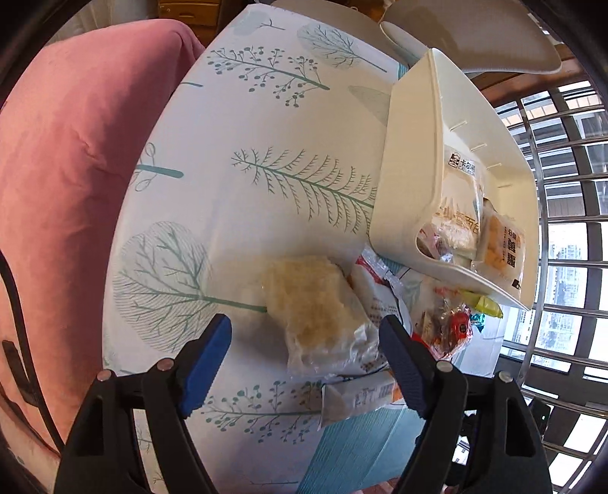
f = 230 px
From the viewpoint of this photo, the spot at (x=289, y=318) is 13.8 cm away.
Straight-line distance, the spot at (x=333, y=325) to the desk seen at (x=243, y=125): 16.8 cm.
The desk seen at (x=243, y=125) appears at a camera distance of 17.0 cm.
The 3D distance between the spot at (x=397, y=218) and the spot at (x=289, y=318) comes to 10.7 cm.
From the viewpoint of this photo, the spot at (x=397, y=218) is 16.7 cm away.
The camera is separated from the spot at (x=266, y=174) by 17.8 cm.
